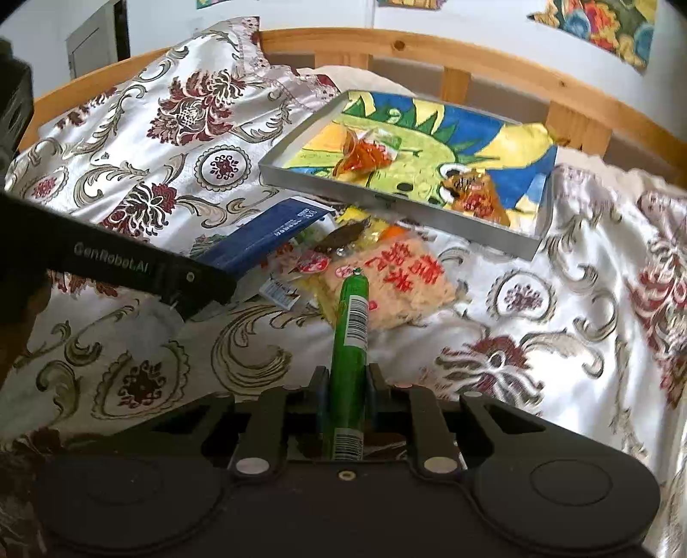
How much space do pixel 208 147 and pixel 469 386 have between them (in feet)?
1.324

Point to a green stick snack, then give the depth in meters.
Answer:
(350, 344), 0.143 meters

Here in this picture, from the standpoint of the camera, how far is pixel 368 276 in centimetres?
25.4

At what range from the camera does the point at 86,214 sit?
0.294m

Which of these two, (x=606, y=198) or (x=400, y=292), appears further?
(x=606, y=198)

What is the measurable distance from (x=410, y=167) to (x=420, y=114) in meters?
0.141

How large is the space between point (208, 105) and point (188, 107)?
39 millimetres

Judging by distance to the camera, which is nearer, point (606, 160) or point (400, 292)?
point (400, 292)

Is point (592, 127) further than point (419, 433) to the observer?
Yes

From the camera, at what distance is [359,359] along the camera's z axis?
0.138 meters

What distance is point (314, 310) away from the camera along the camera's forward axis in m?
0.243

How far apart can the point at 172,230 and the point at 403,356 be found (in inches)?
10.98

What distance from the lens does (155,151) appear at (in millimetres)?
394

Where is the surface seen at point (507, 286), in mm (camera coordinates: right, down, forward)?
(146, -9, 267)

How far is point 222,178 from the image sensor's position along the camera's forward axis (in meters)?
0.372

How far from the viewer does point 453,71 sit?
424 millimetres

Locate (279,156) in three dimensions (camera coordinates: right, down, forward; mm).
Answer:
(-95, -198, 417)

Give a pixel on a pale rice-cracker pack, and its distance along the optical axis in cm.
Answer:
[391, 277], 25.3 cm

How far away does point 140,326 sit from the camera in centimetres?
21.6
